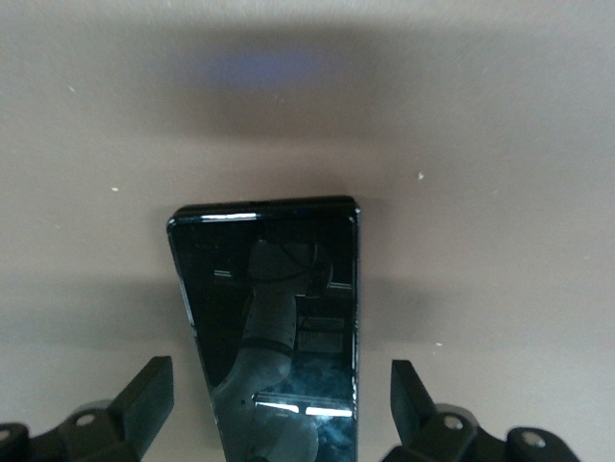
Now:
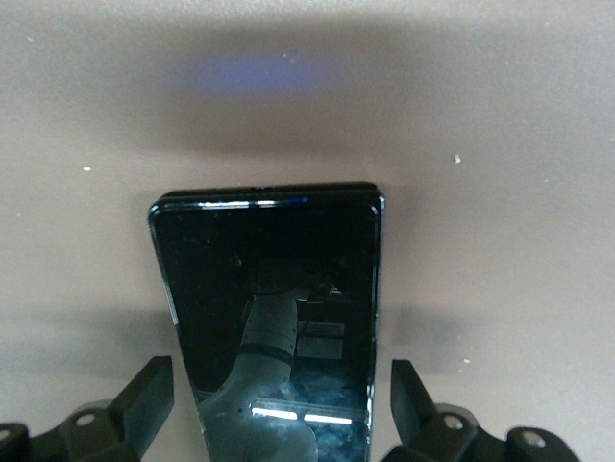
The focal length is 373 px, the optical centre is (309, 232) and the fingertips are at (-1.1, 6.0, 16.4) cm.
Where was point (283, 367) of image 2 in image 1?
[283, 360]
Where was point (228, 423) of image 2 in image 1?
[232, 413]
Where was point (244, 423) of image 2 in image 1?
[247, 413]
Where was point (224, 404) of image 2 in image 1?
[228, 396]
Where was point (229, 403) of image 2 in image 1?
[232, 395]
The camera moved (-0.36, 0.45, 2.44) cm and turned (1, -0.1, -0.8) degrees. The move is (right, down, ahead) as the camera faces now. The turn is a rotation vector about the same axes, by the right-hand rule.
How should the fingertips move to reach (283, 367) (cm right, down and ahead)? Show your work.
Match in image 1: (283, 360)
Lens distortion: small
Corrected for the turn = (283, 360) rotated by (-1, 0.1, 0.8) degrees = (282, 367)
Parallax in x = 282 - 283 = -1 px, too small to triangulate
Depth by eye ~ 13.8 cm
Right of the camera = (x - centre x) * depth / focal length = (283 - 309) * 13.8 / 373 = -1.0 cm
Down from the camera = (y - centre y) * depth / focal length = (367 - 232) * 13.8 / 373 = 5.0 cm
From the fingertips = (right, down, depth) - fingertips = (-1.0, 5.0, 13.8) - (-1.1, 6.0, 16.4) = (0.1, -1.0, -2.6) cm
Is that point where the fingertips would close? maybe
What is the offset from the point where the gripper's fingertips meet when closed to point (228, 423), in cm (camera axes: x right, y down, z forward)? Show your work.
Match in image 1: (232, 413)
Lens distortion: small
Corrected for the turn = (232, 413) rotated by (-1, 0.1, 0.8) degrees = (229, 420)
Parallax in y = 420 - 423 = -3 px, too small to triangulate
Depth by eye ~ 15.3 cm
Right of the camera = (x - centre x) * depth / focal length = (228 - 309) * 15.3 / 373 = -3.3 cm
Down from the camera = (y - centre y) * depth / focal length = (423 - 232) * 15.3 / 373 = 7.8 cm
From the fingertips = (right, down, depth) - fingertips = (-3.3, 7.8, 15.3) - (-1.1, 6.0, 16.4) = (-2.2, 1.8, -1.1) cm
Is that point where the fingertips would close? maybe
